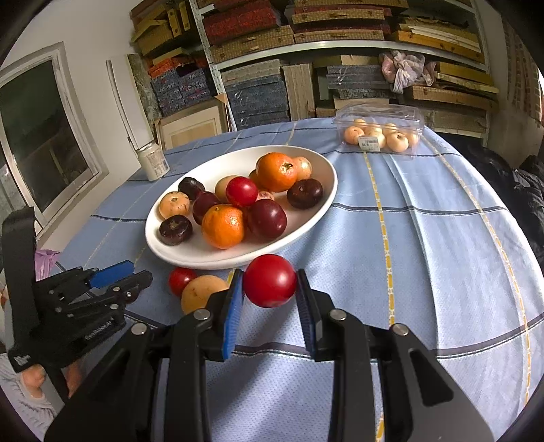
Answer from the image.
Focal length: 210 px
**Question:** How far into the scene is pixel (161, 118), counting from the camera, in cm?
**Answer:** 138.1 centimeters.

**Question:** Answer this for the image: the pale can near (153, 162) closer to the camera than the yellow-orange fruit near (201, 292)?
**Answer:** No.

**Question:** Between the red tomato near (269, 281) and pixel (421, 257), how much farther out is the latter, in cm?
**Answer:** 5.4 centimeters.

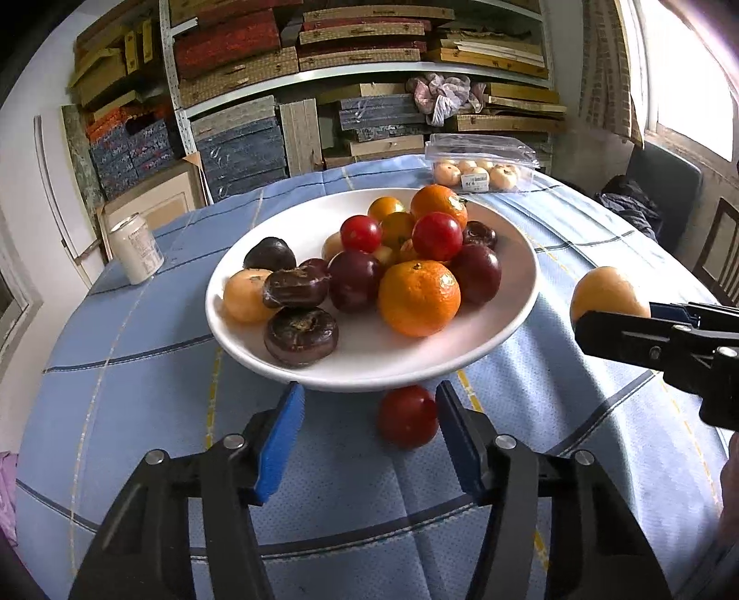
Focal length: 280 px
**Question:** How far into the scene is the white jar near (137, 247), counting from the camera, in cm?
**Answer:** 27.4 centimeters.

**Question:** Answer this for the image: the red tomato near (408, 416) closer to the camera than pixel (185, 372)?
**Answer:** Yes.

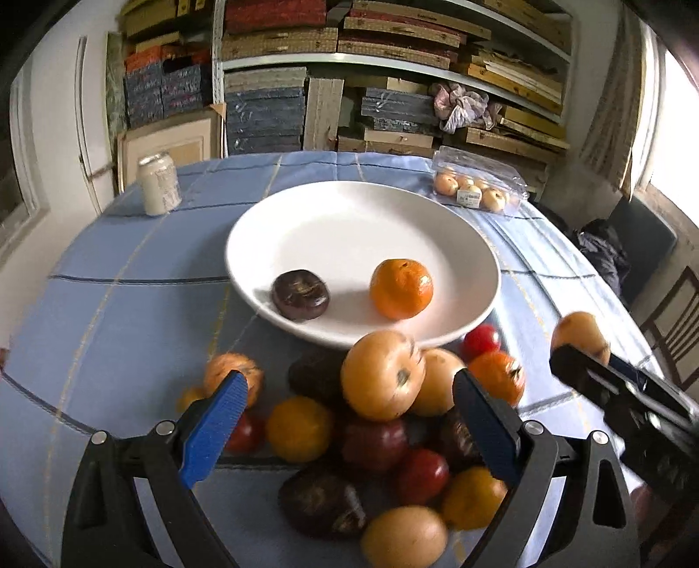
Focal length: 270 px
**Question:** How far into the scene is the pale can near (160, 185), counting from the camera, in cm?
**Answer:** 29.2 centimeters.

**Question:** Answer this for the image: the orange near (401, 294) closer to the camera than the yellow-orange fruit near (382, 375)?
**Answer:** No.

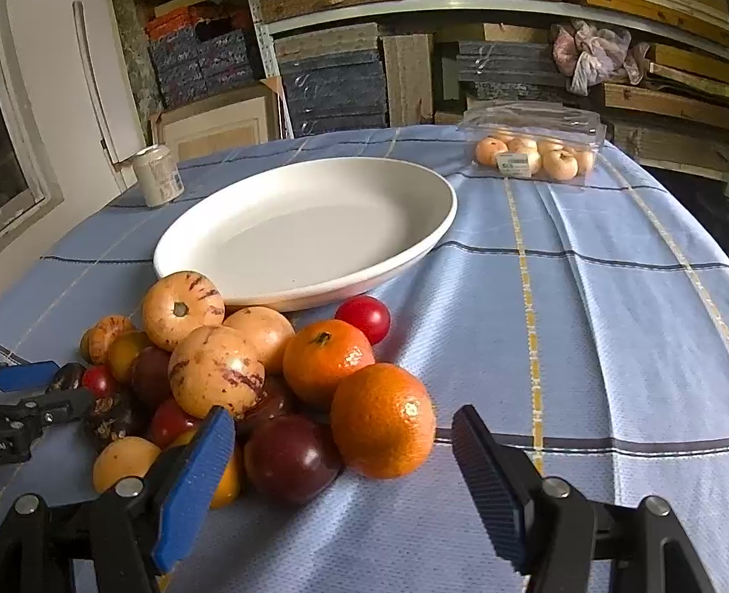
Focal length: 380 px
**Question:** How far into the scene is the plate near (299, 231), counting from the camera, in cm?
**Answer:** 34.4 centimeters.

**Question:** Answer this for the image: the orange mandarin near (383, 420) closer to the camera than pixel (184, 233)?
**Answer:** Yes.

